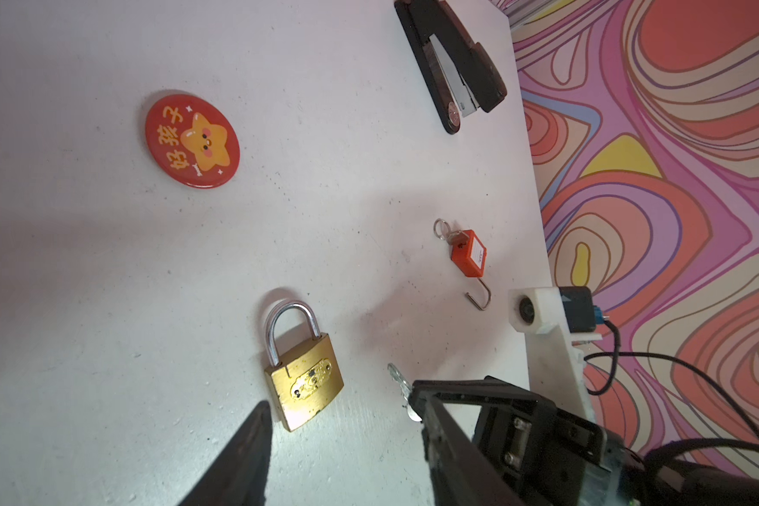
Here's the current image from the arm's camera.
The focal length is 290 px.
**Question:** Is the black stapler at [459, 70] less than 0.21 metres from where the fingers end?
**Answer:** no

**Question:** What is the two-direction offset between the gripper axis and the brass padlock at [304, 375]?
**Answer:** 0.026 metres to the left; 0.060 metres down

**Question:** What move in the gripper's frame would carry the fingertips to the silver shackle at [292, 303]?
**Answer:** 0.035 metres to the left; 0.026 metres down; 0.096 metres forward

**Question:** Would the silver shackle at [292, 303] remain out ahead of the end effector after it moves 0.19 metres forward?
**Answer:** no

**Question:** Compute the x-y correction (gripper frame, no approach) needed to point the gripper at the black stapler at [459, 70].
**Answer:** 0.130 metres to the right; 0.114 metres up

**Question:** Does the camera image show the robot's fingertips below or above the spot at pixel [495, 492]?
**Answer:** above

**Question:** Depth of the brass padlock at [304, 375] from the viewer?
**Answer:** 0.185 metres

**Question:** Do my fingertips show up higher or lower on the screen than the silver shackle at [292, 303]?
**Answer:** lower

